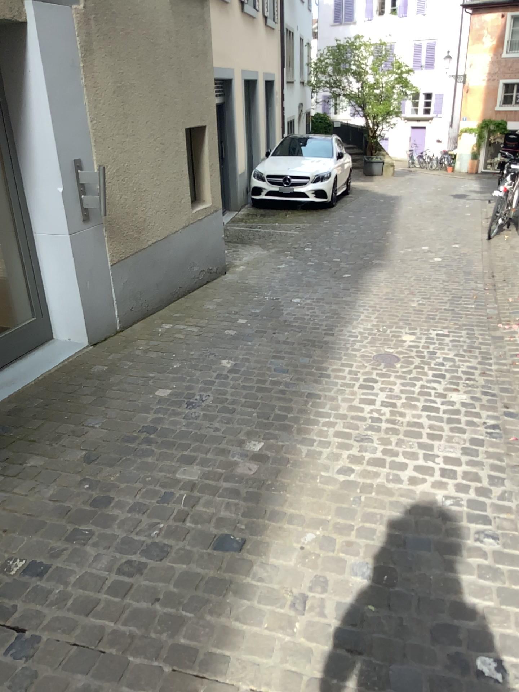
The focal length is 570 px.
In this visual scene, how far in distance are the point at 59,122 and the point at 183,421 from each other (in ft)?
6.64

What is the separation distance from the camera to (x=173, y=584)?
2.03m

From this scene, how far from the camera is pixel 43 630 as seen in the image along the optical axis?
6.03ft

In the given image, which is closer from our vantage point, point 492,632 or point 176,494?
point 492,632

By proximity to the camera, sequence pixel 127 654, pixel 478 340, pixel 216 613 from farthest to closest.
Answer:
pixel 478 340, pixel 216 613, pixel 127 654

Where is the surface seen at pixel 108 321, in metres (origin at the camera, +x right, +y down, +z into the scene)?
(-1.14, -0.13, 4.34)

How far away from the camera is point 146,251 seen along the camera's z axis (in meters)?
4.75

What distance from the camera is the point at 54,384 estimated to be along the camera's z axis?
3.59m

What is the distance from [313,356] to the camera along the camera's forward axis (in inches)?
157

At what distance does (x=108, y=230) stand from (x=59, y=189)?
0.58 meters

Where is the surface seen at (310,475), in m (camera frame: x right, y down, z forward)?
(0.24, 0.64, 2.66)

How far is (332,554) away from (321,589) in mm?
185

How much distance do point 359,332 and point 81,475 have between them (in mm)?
2478

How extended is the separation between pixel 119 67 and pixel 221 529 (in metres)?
3.34

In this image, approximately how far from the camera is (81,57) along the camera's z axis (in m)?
3.69

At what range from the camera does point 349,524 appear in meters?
2.32

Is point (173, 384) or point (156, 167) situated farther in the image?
point (156, 167)

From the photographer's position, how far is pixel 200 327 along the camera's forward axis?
4535 mm

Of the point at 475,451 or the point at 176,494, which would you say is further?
the point at 475,451

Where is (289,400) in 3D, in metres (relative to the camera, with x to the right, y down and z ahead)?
(0.18, 0.37, 3.39)

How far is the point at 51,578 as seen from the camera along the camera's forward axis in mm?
2045

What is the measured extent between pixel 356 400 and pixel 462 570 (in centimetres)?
138

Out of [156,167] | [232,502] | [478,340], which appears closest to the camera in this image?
[232,502]
